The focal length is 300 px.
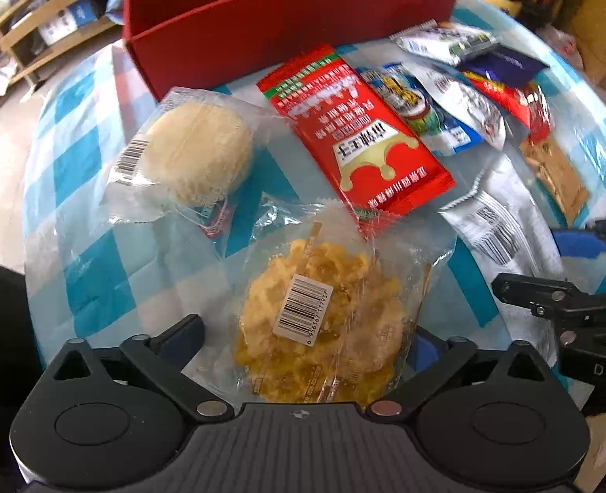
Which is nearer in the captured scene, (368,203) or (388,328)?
(388,328)

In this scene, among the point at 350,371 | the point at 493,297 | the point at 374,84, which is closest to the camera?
the point at 350,371

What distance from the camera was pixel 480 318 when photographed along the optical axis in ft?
0.445

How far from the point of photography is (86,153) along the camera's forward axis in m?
0.174

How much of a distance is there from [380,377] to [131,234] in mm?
152

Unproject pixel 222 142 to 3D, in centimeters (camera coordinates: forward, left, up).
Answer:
(12.4, 3.6, 4.7)

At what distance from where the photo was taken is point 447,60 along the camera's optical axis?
0.539ft

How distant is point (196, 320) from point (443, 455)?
112 mm

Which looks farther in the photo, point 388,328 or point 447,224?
point 447,224

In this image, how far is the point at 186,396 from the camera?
6.3cm

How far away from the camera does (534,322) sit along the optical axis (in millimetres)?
129

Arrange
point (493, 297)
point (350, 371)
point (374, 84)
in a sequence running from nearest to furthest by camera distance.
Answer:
point (350, 371)
point (493, 297)
point (374, 84)

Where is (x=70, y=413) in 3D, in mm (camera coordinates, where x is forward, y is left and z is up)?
(44, 54, -38)

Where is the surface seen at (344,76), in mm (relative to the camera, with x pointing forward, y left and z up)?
(157, -25, 104)

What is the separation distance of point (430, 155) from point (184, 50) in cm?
15.1

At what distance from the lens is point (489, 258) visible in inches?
5.48

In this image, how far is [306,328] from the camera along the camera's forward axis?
0.116m

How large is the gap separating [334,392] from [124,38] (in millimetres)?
215

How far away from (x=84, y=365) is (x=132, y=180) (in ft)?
0.271

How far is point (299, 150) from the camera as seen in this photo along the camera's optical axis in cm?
16.6

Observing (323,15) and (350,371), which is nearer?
(350,371)

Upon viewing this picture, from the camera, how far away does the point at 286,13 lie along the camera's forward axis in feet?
0.459

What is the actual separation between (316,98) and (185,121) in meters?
0.078
